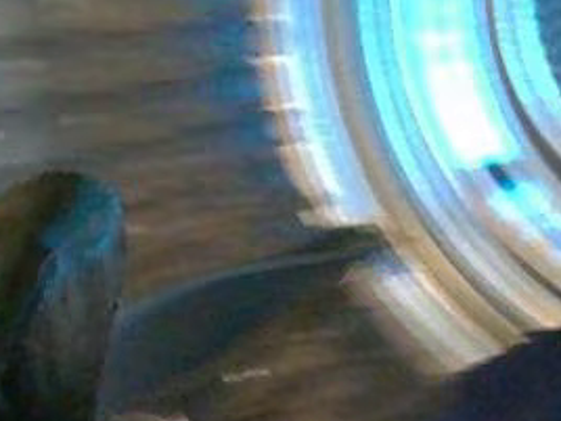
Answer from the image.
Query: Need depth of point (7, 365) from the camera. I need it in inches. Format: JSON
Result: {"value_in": 2.5}
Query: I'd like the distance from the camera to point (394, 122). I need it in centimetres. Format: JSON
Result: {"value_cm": 57.2}
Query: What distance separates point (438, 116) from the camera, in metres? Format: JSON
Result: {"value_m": 0.567}
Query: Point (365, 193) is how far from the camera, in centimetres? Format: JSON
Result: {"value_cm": 57.1}
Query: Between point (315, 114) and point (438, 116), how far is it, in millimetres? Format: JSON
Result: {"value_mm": 83}
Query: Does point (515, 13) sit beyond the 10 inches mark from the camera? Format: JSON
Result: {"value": true}
